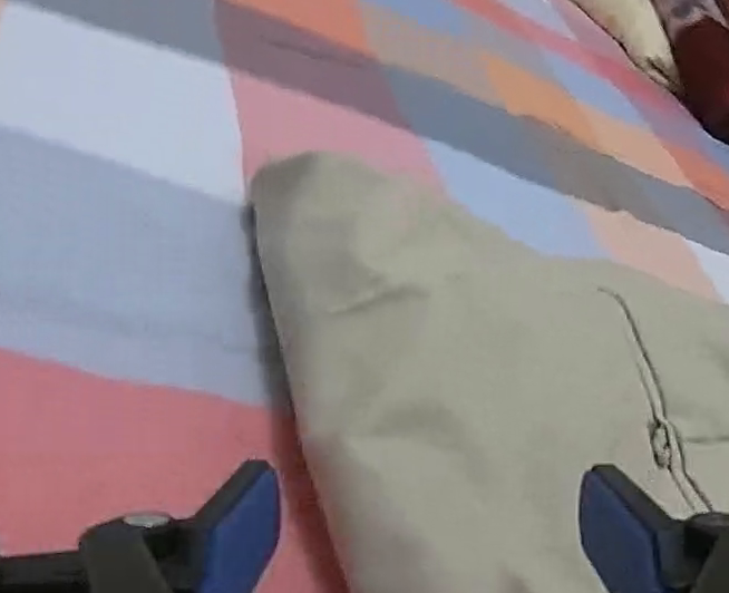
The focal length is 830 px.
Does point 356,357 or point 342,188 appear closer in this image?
point 356,357

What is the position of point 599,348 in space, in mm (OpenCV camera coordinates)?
(79, 18, 271)

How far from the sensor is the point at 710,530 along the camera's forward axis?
92 millimetres

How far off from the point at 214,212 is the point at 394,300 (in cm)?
6.1

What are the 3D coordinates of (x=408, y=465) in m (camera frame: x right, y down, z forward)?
(0.010, 0.039, 0.190)

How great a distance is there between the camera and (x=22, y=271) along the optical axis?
18.5 cm

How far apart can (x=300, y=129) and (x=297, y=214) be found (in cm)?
8.5

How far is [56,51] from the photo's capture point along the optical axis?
265 mm

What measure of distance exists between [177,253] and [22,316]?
0.179 ft

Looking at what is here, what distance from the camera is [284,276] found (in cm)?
22.3

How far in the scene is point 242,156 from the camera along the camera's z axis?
0.277 meters

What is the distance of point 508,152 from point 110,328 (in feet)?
0.921

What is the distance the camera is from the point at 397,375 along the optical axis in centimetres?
21.2

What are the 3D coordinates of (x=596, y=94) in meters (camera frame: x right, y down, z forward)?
(0.188, -0.165, 0.640)

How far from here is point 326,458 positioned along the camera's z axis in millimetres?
182

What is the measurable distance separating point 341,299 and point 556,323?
0.084 m

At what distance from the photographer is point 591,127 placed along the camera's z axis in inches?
21.53

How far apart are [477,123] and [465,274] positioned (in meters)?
0.192

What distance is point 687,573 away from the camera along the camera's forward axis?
91 millimetres
